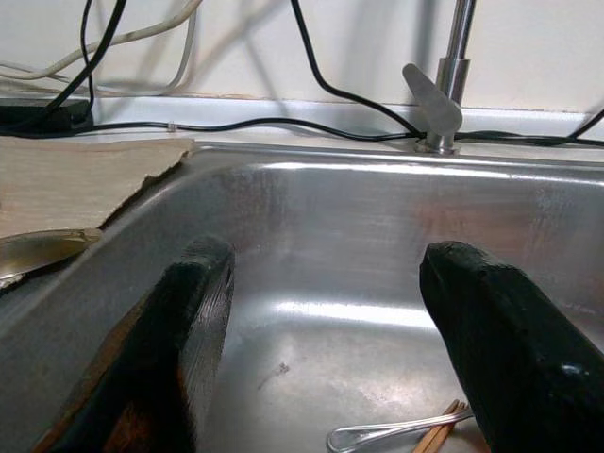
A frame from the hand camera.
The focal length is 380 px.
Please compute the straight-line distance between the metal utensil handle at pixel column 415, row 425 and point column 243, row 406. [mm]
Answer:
143 millimetres
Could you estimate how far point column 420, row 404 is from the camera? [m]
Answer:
0.326 metres
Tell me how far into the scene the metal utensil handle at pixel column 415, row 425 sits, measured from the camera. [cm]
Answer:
30.6 centimetres
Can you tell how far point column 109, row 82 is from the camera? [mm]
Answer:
456 millimetres
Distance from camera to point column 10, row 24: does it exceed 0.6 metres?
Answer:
no
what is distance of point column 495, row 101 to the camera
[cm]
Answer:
42.6 centimetres
